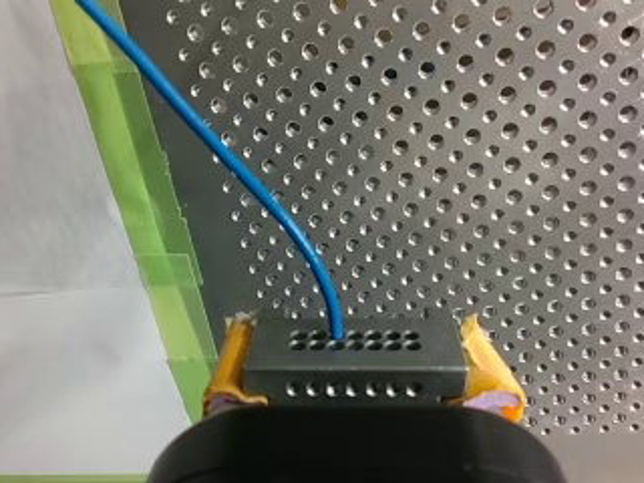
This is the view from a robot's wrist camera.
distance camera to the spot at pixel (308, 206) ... 14.8 inches
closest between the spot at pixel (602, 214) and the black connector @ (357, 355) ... The black connector @ (357, 355)
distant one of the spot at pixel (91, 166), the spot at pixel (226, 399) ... The spot at pixel (91, 166)
